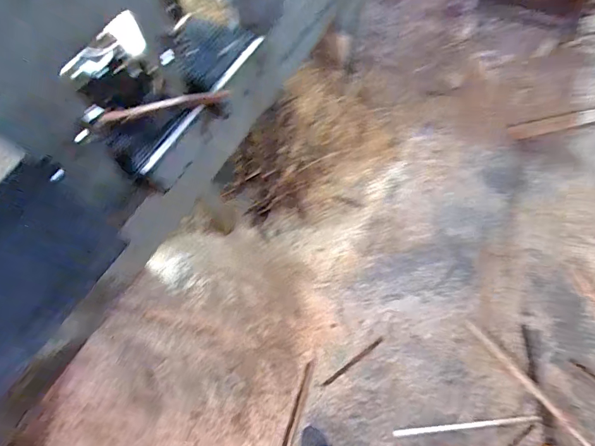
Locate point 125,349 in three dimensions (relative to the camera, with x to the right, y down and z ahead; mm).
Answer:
(-451, 330, 929)

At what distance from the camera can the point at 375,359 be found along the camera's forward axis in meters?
1.261

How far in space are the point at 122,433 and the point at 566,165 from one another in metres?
1.847

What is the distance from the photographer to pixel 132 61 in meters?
0.666

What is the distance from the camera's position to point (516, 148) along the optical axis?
157.9 centimetres

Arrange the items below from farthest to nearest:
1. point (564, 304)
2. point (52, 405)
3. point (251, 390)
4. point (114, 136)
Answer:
1. point (564, 304)
2. point (251, 390)
3. point (52, 405)
4. point (114, 136)

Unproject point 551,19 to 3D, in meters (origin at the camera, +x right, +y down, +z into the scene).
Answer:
(1.048, -0.846, 1.534)

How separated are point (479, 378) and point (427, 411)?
216 millimetres

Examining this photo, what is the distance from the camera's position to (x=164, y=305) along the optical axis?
973 mm

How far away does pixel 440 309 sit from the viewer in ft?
4.388

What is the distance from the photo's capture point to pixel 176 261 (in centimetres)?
102.3

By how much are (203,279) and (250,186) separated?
0.416m

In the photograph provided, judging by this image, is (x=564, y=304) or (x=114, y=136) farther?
(x=564, y=304)

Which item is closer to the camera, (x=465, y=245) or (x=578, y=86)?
(x=465, y=245)

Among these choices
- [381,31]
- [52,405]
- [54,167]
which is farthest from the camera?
[381,31]

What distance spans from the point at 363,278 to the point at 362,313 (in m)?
0.133

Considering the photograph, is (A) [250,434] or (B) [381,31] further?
(B) [381,31]

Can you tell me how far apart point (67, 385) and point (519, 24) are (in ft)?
6.949

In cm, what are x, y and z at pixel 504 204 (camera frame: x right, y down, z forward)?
(81.0, -7.1, 144.3)

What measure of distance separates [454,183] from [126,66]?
1.314 m

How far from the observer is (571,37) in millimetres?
1598

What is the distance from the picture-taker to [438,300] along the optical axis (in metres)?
1.347

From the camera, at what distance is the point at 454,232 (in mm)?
1404
